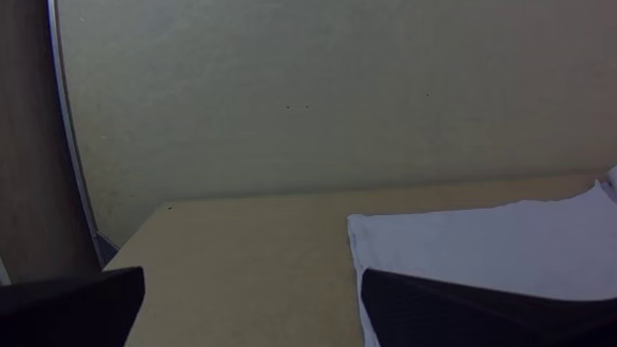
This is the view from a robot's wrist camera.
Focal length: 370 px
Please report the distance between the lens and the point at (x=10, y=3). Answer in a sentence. The camera depth at the point at (x=10, y=3) is 16.3 inches.
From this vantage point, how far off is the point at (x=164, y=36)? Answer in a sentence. From where the picture was taken, the point at (x=164, y=36) is about 20.4 inches away.
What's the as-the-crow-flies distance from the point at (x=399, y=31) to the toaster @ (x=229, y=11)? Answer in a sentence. I don't see a toaster.
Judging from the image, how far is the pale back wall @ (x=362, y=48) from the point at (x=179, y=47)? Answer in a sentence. The pale back wall @ (x=362, y=48) and the point at (x=179, y=47) are 11.0 inches apart.
